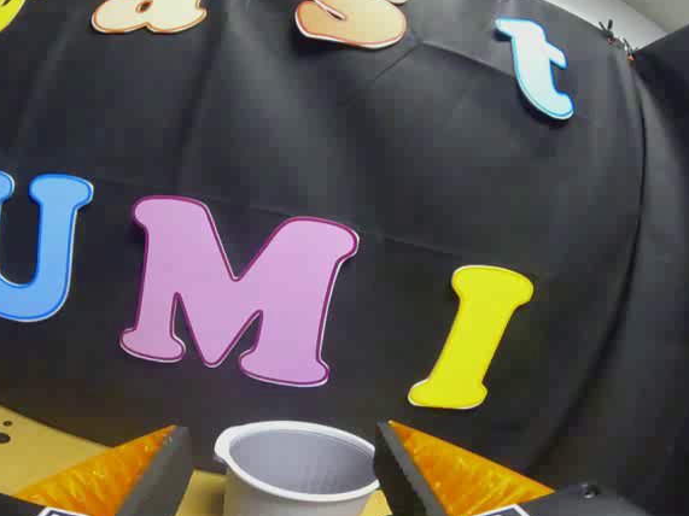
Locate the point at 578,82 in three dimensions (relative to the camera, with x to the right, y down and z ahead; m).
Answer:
(0.367, -0.293, 0.448)

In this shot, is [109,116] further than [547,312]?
No

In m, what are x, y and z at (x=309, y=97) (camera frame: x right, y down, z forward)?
(-0.033, -0.203, 0.395)

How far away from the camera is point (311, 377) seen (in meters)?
0.434

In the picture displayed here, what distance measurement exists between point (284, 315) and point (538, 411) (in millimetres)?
431

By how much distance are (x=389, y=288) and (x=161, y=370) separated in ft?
0.952

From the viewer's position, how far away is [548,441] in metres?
0.518

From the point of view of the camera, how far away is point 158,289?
390mm

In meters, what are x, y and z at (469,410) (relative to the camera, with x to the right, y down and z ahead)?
(0.181, 0.235, 0.479)

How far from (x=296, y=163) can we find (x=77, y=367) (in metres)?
0.393

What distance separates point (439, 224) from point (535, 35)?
0.371 metres

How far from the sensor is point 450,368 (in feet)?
1.518

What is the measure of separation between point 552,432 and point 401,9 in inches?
29.11

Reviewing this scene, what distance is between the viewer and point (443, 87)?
0.420 meters

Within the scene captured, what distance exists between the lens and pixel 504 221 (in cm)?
45.1

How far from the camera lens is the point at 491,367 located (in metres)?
0.474

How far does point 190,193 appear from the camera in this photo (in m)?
0.383

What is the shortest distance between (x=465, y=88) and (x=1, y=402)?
0.823 m

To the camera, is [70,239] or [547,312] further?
[547,312]

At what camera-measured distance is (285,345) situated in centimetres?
42.4
